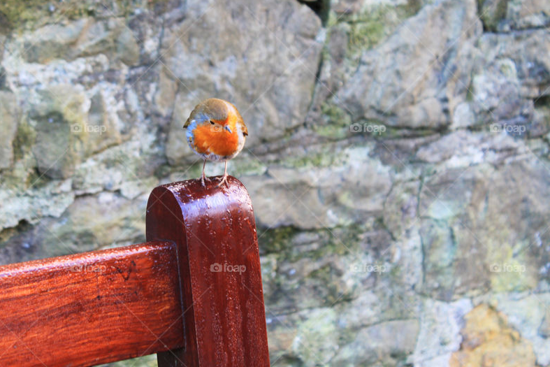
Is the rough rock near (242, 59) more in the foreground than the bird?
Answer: no
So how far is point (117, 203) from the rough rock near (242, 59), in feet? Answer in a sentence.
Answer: Going straight from point (117, 203) to the rough rock near (242, 59) covers 0.9 ft.
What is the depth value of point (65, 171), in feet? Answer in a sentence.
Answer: The camera is separated from point (65, 171) by 4.0 ft.
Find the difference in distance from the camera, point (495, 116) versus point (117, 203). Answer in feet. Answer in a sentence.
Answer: Relative to the camera, point (495, 116) is deeper than point (117, 203) by 0.7 ft.
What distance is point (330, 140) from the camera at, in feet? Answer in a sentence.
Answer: By my estimate, point (330, 140) is 4.5 ft from the camera.
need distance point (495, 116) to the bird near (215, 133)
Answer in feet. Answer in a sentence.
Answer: Measured in 3D, the distance from point (495, 116) to the bird near (215, 133) is 1.9 ft.
